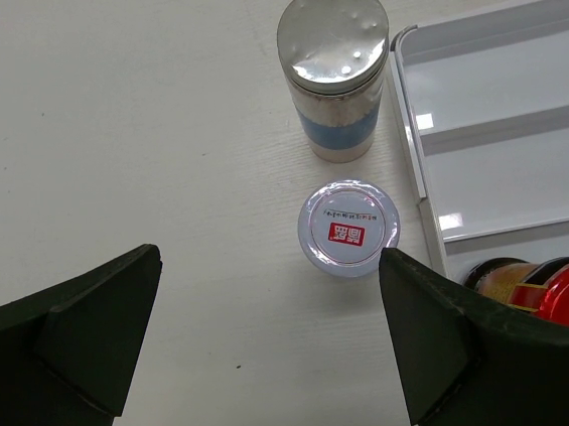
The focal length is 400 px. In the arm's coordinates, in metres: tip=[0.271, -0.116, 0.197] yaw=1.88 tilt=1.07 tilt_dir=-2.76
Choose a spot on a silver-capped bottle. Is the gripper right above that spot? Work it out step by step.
Silver-capped bottle: at (332, 28)
Where the gripper would land: (306, 270)
Gap right in the image ≈ 0.026 m
Gap up in the image ≈ 0.115 m
Image right, in the arm's axes = (cos(yaw), sin(yaw)) = (cos(1.88), sin(1.88)) = (-0.304, 0.953)
Image up, in the arm's axes = (-sin(yaw), cos(yaw)) = (-0.953, -0.304)
Move = gap right × image right + gap up × image up = 0.026 × (-0.304, 0.953) + 0.115 × (-0.953, -0.304) = (-0.117, -0.010) m
New position = tip + move = (0.271, -0.116) + (-0.117, -0.010) = (0.154, -0.126) m
Length of the move = √((-0.117)² + (-0.010)²) = 0.117 m
Lined up (within 0.02 m)? 0.117 ≥ 0.02, so no
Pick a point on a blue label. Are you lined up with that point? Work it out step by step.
Blue label: at (330, 137)
Where the gripper would land: (306, 270)
Gap right in the image ≈ 0.023 m
Gap up in the image ≈ 0.089 m
Image right, in the arm's axes = (cos(yaw), sin(yaw)) = (cos(1.88), sin(1.88)) = (-0.304, 0.953)
Image up, in the arm's axes = (-sin(yaw), cos(yaw)) = (-0.953, -0.304)
Move = gap right × image right + gap up × image up = 0.023 × (-0.304, 0.953) + 0.089 × (-0.953, -0.304) = (-0.092, -0.005) m
New position = tip + move = (0.271, -0.116) + (-0.092, -0.005) = (0.179, -0.121) m
Length of the move = √((-0.092)² + (-0.005)²) = 0.092 m
Lined up (within 0.02 m)? 0.092 ≥ 0.02, so no
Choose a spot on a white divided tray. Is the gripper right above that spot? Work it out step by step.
White divided tray: at (503, 89)
Where the gripper would land: (306, 270)
Gap right in the image ≈ 0.162 m
Gap up in the image ≈ 0.145 m
Image right, in the arm's axes = (cos(yaw), sin(yaw)) = (cos(1.88), sin(1.88)) = (-0.304, 0.953)
Image up, in the arm's axes = (-sin(yaw), cos(yaw)) = (-0.953, -0.304)
Move = gap right × image right + gap up × image up = 0.162 × (-0.304, 0.953) + 0.145 × (-0.953, -0.304) = (-0.187, 0.110) m
New position = tip + move = (0.271, -0.116) + (-0.187, 0.110) = (0.084, -0.006) m
Length of the move = √((-0.187)² + 0.110²) = 0.217 m
Lined up (within 0.02 m)? 0.217 ≥ 0.02, so no
